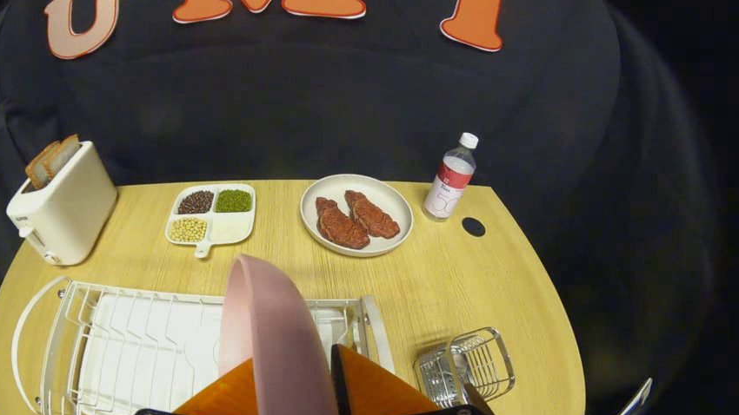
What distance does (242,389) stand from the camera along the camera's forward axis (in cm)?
7.8

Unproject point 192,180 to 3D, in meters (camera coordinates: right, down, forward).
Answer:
(-0.400, -0.082, 0.562)

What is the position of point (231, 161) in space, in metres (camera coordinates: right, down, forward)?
(-0.288, -0.121, 0.552)

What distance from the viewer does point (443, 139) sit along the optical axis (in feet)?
1.984

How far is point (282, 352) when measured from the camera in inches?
3.13

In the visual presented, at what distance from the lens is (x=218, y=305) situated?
28.8 centimetres

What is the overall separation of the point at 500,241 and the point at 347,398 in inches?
20.04

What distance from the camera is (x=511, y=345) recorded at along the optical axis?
1.116 feet

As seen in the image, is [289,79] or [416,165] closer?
[289,79]

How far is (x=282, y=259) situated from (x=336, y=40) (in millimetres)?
429

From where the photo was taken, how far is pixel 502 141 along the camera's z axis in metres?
0.629

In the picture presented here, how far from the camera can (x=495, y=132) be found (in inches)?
23.93

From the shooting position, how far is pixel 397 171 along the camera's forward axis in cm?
65.0

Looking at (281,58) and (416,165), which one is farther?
(416,165)

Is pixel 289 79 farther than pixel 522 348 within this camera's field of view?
Yes

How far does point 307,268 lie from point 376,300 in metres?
0.110

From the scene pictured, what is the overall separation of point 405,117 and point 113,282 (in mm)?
614
